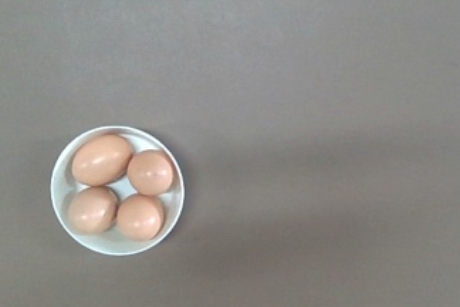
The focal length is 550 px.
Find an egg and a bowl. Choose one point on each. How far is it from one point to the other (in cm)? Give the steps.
Egg: pixel (101, 159), depth ≈ 49.6 cm
Bowl: pixel (108, 242), depth ≈ 50.8 cm
Difference in the image plane ≈ 7.6 cm
Depth difference = 50.8 − 49.6 = 1.2 cm
Distance = √(difference in the image plane² + depth difference²) = √(7.6² + 1.2²) = 7.7 cm
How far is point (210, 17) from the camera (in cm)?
51.7
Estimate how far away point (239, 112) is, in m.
0.532
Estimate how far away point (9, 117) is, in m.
0.523
